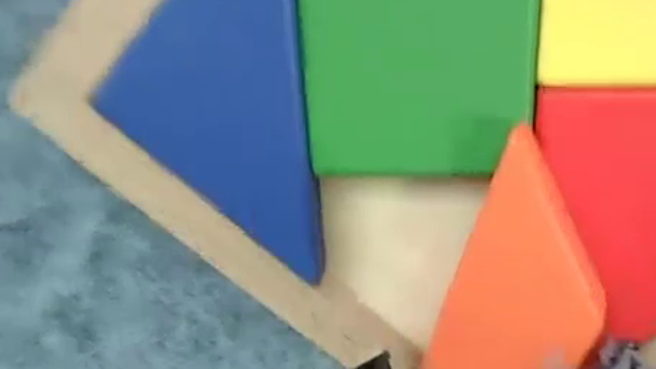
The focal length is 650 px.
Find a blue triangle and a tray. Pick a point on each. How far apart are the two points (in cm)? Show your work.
Blue triangle: pixel (217, 91), depth ≈ 10.3 cm
Tray: pixel (65, 77), depth ≈ 10.3 cm
Difference across the image ≈ 2.4 cm
Depth difference = 10.3 - 10.3 = 0.0 cm
Total distance = √(difference across the image² + depth difference²) = √(2.4² + 0.0²) = 2.4 cm
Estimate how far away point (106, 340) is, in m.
0.136
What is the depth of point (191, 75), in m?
0.102
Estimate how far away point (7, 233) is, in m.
0.125
